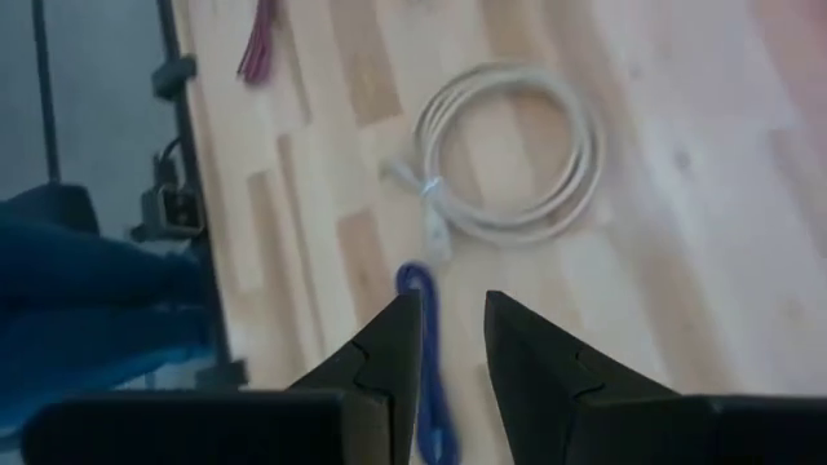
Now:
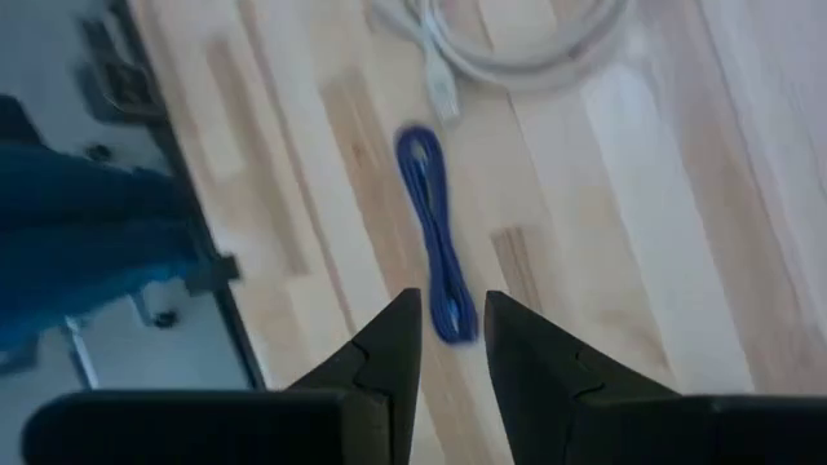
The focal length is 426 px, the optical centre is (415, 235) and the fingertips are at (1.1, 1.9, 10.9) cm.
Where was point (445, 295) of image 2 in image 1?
[430, 423]
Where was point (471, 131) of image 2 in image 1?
[461, 275]
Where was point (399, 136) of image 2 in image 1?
[400, 270]
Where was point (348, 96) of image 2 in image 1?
[359, 231]
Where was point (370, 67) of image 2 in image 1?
[380, 213]
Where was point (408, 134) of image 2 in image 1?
[408, 268]
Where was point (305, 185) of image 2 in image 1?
[315, 303]
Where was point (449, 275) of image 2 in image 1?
[435, 407]
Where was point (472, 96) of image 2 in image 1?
[463, 246]
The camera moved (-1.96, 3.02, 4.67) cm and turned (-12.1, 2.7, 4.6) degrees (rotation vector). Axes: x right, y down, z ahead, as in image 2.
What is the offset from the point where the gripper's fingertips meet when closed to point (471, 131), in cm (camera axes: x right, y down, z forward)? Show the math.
In image 1: (461, 275)
Lens distortion: small
Without the rotation = (461, 275) rotated by (12.1, -2.7, -4.6) degrees = (440, 182)
Parallax in y = 182 - 131 = 51 px
Pixels from centre = 182 - 235 = -53 px
Depth = (focal length × move down - pixels from centre × move ahead) / parallax = (426 × 3.02 - (-53) × 4.67) / 51 = (1286.52 - (-247.51)) / 51 = 1534.03 / 51 = 30.1 cm
Right of the camera = (x - centre x) × depth / focal length = (471 - 415) × 30.1 / 426 = 4.0 cm
Down from the camera = (y - centre y) × depth / focal length = (131 - 235) × 30.1 / 426 = -7.3 cm
Offset = (right, down, depth) - fingertips = (4.0, -7.3, 30.1) - (1.1, 1.9, 10.9) = (2.9, -9.2, 19.2) cm
Would closing now pinch that exact spot? no
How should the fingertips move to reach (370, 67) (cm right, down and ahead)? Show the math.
In image 1: (380, 213)
Lens distortion: small
Without the rotation = (380, 213) rotated by (12.1, -2.7, -4.6) degrees = (353, 124)
Parallax in y = 124 - 67 = 57 px
Pixels from centre = 124 - 235 = -111 px
Depth = (focal length × move down - pixels from centre × move ahead) / parallax = (426 × 3.02 - (-111) × 4.67) / 57 = (1286.52 - (-518.37)) / 57 = 1804.89 / 57 = 31.7 cm
Right of the camera = (x - centre x) × depth / focal length = (370 - 415) × 31.7 / 426 = -3.3 cm
Down from the camera = (y - centre y) × depth / focal length = (67 - 235) × 31.7 / 426 = -12.5 cm
Offset = (right, down, depth) - fingertips = (-3.3, -12.5, 31.7) - (1.1, 1.9, 10.9) = (-4.4, -14.4, 20.8) cm
Would closing now pinch that exact spot? no
